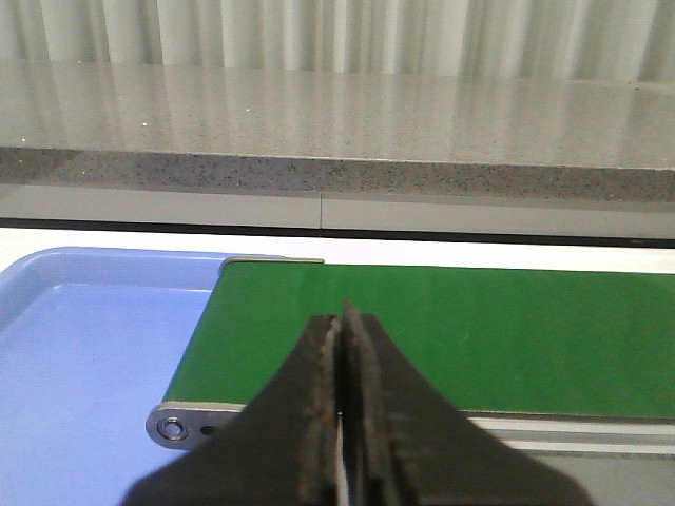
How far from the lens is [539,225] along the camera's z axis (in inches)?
22.79

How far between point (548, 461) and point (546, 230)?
35.1 centimetres

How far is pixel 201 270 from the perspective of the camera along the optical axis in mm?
470

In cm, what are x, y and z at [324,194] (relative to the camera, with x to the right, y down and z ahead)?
(-1.5, -4.1, 56.5)

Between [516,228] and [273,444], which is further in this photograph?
[516,228]

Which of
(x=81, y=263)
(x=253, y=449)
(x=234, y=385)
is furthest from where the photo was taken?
(x=81, y=263)

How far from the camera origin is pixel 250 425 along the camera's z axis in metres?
0.069

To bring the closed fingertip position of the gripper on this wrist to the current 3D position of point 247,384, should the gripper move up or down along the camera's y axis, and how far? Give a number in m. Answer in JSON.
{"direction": "down", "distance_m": 0.048}

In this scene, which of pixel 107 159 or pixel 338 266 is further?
pixel 107 159

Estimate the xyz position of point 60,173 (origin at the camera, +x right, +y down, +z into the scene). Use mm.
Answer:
(-294, -62, 557)

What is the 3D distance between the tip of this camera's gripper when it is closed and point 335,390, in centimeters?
2.5

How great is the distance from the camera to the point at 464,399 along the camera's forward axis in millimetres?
273

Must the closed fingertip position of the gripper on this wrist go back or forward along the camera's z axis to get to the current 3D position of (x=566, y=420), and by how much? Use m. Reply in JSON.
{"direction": "forward", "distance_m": 0.149}

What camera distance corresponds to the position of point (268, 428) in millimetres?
68

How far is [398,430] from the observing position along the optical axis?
0.067m

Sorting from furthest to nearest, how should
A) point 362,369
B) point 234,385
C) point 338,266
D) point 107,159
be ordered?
point 107,159 > point 338,266 > point 234,385 > point 362,369

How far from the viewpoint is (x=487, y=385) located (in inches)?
11.13

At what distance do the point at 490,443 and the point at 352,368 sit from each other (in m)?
0.035

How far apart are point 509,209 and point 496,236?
3.7 cm

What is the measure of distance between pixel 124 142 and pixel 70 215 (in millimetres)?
105

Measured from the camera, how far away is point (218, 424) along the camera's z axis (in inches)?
10.37

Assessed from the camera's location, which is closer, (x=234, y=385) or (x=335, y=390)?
(x=335, y=390)

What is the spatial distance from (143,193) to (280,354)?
33.9 centimetres

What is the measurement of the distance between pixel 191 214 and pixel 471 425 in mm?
546

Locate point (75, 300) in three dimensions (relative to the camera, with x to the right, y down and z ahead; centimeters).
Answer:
(-22.7, 6.0, 45.3)

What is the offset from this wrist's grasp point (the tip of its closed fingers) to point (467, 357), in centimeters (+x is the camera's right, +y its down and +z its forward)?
(7.5, 4.0, 18.6)

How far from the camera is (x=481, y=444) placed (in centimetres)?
6.4
